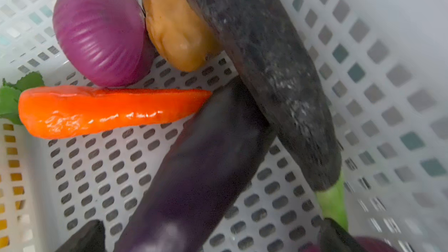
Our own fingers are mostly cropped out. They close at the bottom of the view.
What lateral correction lines the TCP up with the purple eggplant at pixel (189, 184) (centimetres)?
1.0 cm left
fingertips to the white basket at pixel (430, 73) under 6 cm?
no
if the hand moves 2 cm straight ahead, does it still fall short of the purple eggplant at pixel (189, 184)
yes
